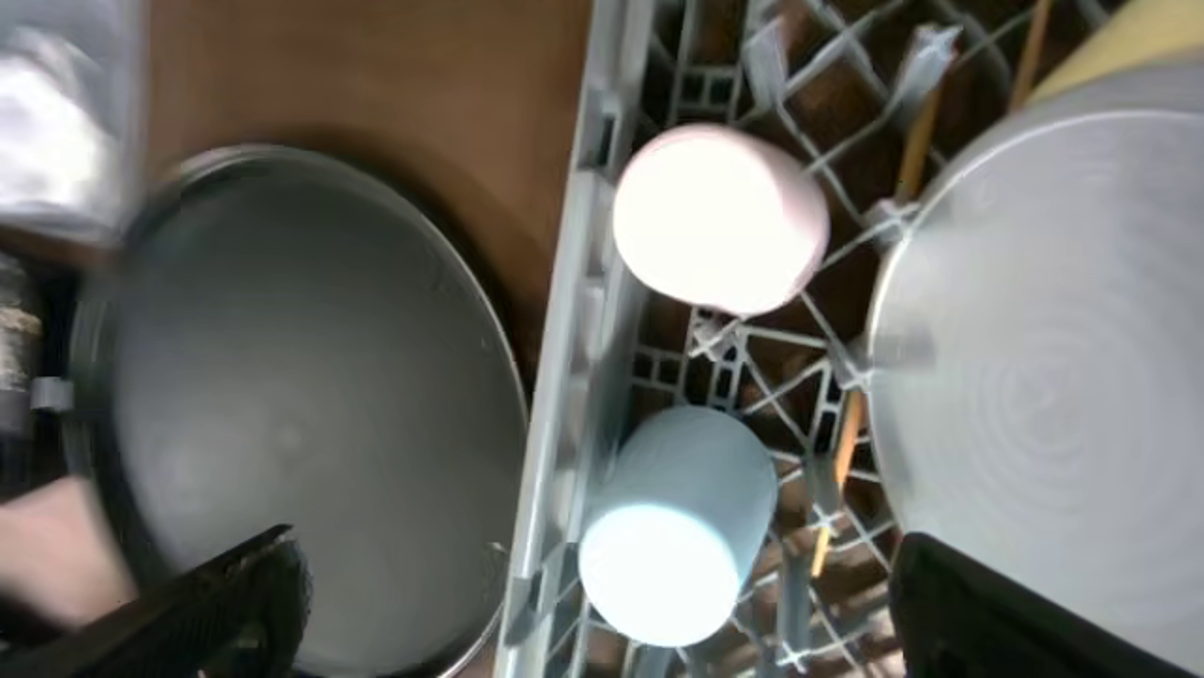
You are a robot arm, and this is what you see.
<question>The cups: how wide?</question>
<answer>approximately 5.9 centimeters</answer>
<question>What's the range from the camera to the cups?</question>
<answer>approximately 21.4 centimeters</answer>
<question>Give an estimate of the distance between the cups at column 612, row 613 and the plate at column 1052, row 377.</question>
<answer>approximately 15.7 centimeters</answer>
